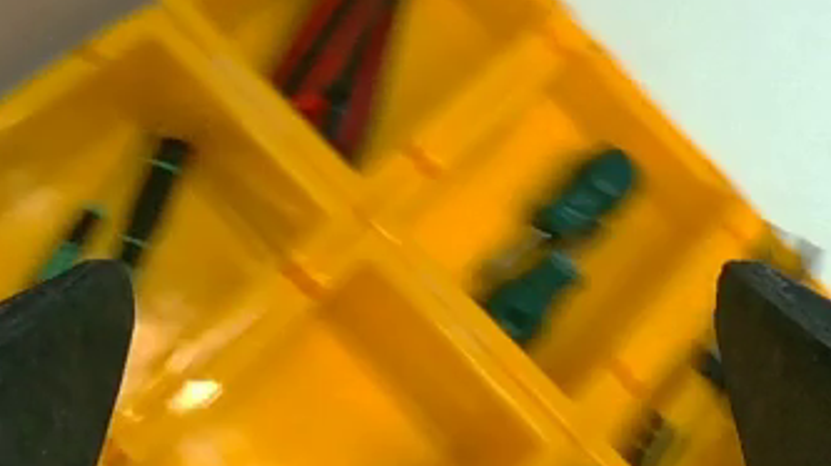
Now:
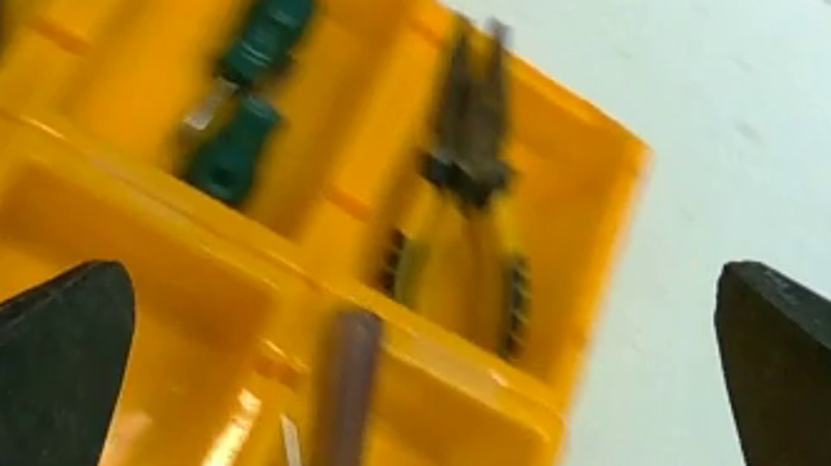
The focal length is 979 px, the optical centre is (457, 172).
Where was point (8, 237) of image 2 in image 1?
[330, 320]
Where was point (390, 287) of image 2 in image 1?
[639, 465]
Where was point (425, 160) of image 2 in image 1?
[703, 355]
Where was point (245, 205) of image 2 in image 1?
[530, 348]
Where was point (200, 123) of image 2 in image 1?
[507, 262]
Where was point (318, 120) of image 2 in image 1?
[613, 288]
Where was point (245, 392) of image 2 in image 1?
out of view
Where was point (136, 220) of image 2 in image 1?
[438, 336]
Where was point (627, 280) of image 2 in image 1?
out of view
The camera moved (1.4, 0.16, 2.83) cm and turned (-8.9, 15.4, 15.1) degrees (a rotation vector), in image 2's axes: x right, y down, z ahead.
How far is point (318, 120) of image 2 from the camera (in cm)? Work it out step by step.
In image 1: (613, 288)
Lens distortion: small
With the camera's turn undone = (613, 288) rotated by (8.9, -15.4, -15.1) degrees = (355, 126)
Disparity in x = 355 - 318 = 37 px
Pixels from centre = 355 - 457 = -102 px
Depth = (focal length × move right - pixels from centre × move ahead) / disparity = (979 × 1.4 - (-102) × 2.83) / 37 = (1370.6 - (-288.66)) / 37 = 1659.26 / 37 = 44.8 cm
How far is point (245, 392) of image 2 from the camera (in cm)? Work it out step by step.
In image 1: out of view, so can't triangulate
Depth ≈ 33.2 cm
